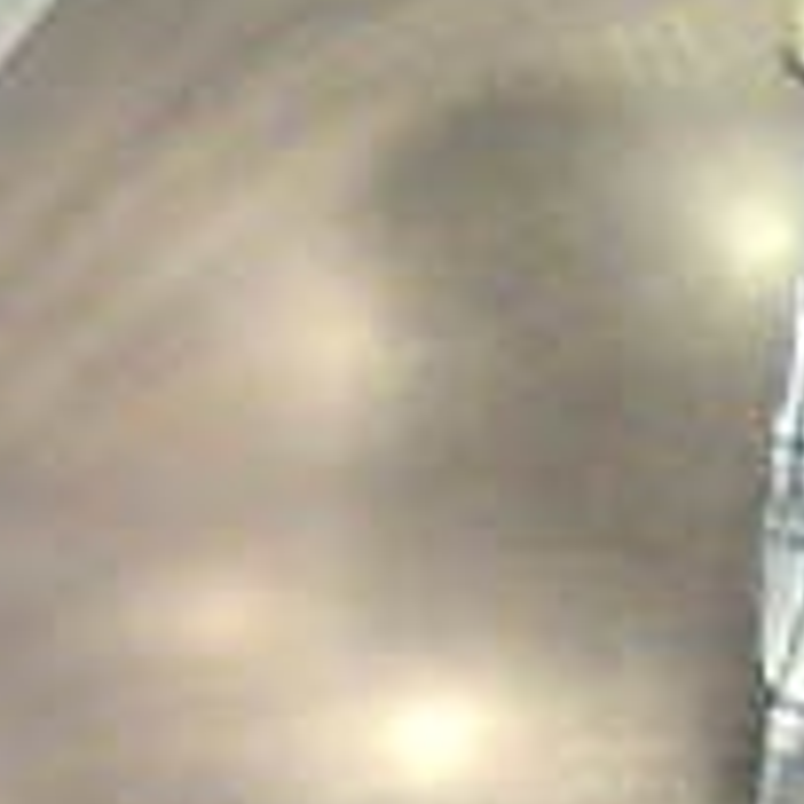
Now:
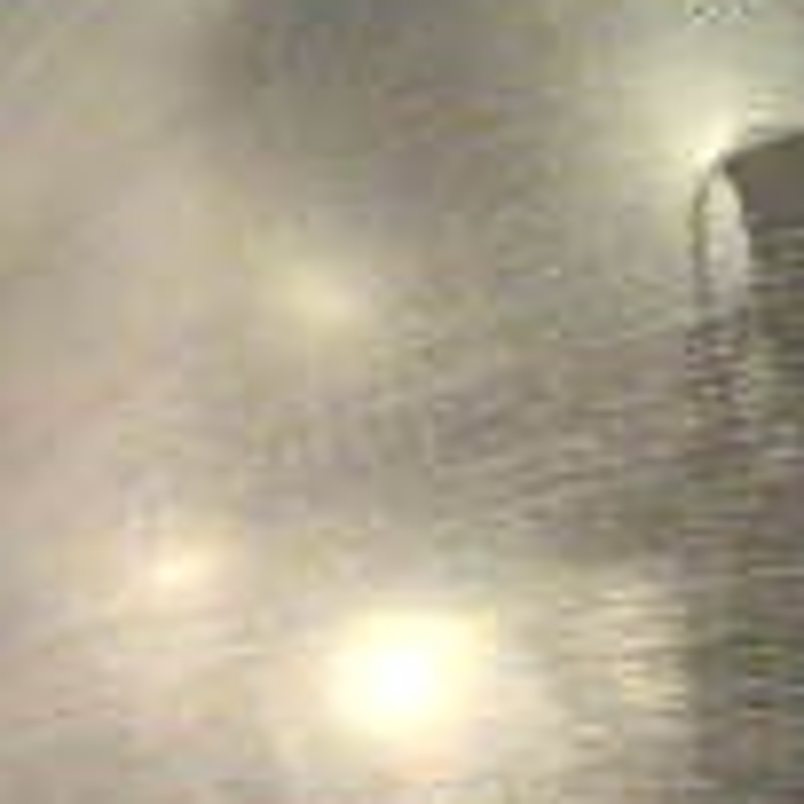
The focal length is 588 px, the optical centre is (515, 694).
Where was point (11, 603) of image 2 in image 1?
out of view
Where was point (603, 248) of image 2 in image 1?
[735, 727]
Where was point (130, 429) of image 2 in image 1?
[361, 734]
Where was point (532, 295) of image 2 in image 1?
[686, 749]
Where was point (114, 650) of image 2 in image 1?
out of view
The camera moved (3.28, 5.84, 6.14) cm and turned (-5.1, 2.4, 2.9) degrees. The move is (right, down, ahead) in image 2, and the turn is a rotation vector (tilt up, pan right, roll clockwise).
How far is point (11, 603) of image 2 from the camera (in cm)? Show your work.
In image 1: out of view, so can't triangulate
Depth ≈ 14.3 cm
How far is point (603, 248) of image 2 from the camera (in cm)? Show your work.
In image 1: (735, 727)
Lens distortion: too large to triangulate
Depth ≈ 7.2 cm
